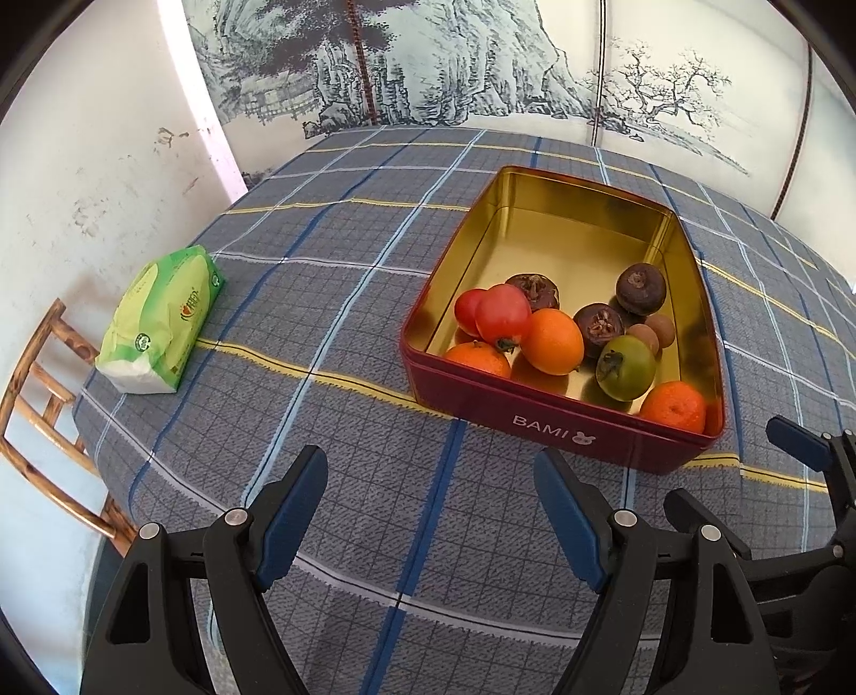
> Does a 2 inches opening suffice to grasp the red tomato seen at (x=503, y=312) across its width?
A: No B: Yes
B: Yes
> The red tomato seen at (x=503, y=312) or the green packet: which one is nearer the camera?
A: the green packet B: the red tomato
B: the red tomato
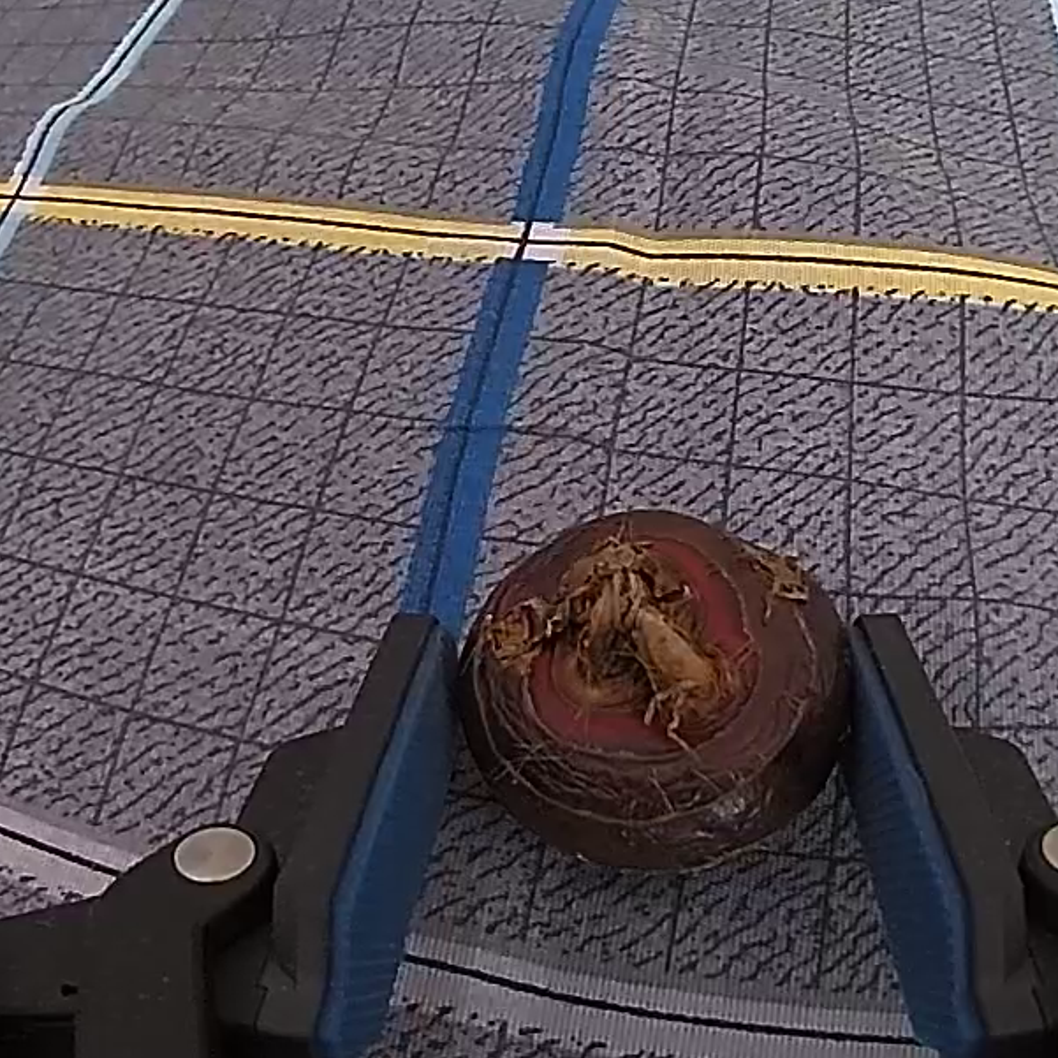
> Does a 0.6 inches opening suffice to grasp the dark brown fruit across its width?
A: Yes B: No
B: No
